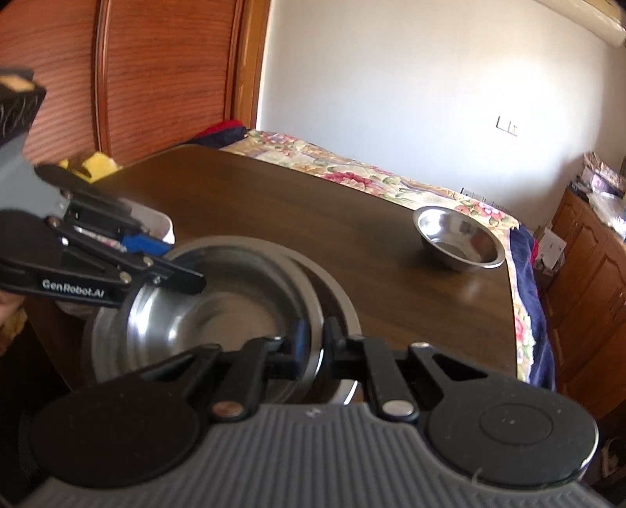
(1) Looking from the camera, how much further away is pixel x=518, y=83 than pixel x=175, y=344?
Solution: about 1092 millimeters
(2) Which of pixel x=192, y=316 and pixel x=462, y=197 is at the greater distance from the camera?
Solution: pixel x=462, y=197
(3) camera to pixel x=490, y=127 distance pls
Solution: about 1506 millimeters
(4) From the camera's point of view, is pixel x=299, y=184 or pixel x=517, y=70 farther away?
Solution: pixel x=517, y=70
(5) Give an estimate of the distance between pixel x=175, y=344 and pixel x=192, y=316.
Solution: about 21 millimeters
